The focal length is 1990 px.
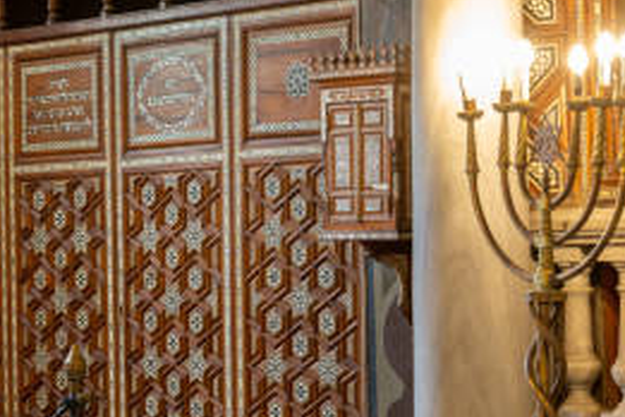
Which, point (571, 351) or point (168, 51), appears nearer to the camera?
point (571, 351)

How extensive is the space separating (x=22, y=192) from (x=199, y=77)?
48.1 inches

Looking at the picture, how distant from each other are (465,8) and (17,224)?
3.43 m

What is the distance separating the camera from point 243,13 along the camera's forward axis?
8.26 m

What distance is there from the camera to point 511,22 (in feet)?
21.1

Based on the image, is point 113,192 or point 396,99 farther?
point 113,192

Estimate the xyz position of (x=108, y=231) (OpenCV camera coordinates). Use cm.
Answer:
(-90, 10, 880)

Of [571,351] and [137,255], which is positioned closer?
[571,351]

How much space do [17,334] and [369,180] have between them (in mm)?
2682

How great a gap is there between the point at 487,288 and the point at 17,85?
3.55 m

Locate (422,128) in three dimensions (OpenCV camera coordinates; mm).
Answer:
(355, -260, 6493)

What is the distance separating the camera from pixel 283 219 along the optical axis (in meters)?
8.17

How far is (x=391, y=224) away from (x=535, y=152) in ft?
2.00

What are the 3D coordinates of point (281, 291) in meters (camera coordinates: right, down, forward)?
(-0.13, 0.34, 8.17)

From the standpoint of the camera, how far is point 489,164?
6362 mm

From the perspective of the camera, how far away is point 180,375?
854 centimetres

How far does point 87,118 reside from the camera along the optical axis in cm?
890

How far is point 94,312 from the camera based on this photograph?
349 inches

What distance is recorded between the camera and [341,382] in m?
7.94

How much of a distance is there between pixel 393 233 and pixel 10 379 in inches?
112

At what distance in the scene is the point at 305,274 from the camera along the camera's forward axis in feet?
26.5
